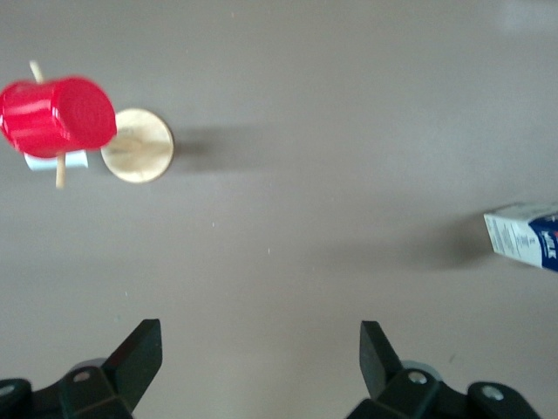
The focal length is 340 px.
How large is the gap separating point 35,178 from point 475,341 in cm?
85.2

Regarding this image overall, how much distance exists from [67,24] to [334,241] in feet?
1.93

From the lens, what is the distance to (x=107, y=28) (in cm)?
56.7

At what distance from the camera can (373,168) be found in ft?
1.93

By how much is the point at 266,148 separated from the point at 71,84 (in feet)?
1.10

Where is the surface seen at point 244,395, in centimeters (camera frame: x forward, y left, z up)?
(63.6, 7.0, -34.6)

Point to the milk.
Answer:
(523, 236)

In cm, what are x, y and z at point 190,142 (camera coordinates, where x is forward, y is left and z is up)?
(58.7, 15.9, 12.3)

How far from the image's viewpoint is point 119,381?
4.52 inches

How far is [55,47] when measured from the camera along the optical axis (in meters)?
0.57

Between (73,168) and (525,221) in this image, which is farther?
(73,168)

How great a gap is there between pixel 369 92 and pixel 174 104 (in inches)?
13.15

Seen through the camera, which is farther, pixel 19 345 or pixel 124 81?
pixel 19 345

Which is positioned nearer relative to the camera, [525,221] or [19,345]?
[525,221]

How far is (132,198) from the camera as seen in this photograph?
599 millimetres

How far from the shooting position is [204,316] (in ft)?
2.04

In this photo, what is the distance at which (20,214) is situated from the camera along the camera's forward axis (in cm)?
60.3

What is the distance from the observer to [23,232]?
60.6cm
